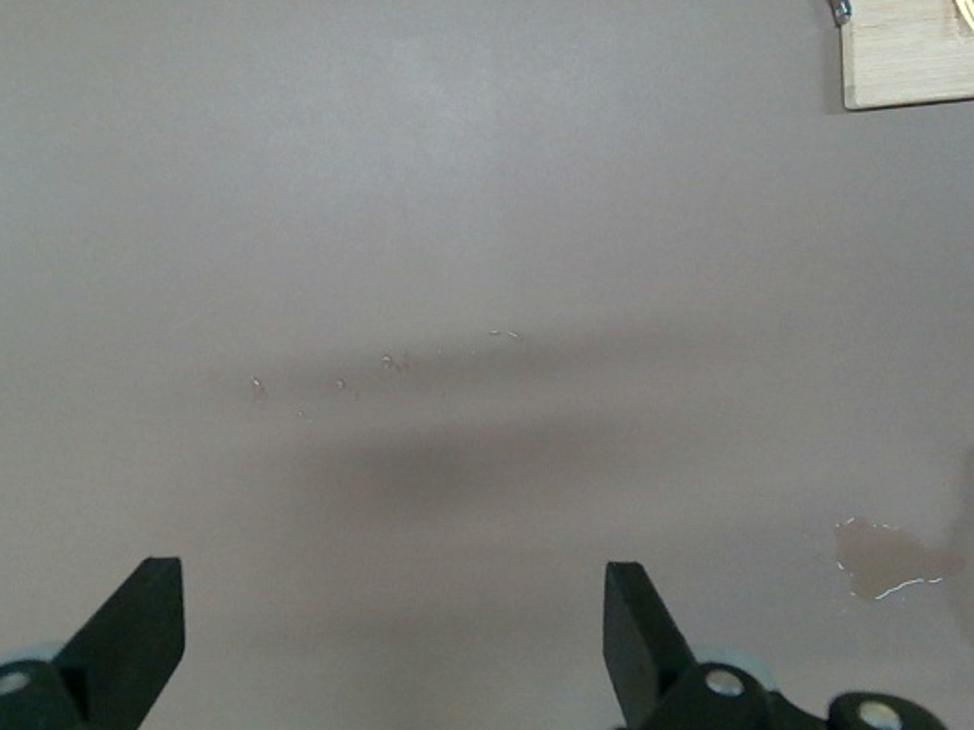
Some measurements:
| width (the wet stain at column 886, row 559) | 2.1in |
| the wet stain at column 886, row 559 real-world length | 3.3in |
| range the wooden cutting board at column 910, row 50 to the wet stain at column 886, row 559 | 15.2in |
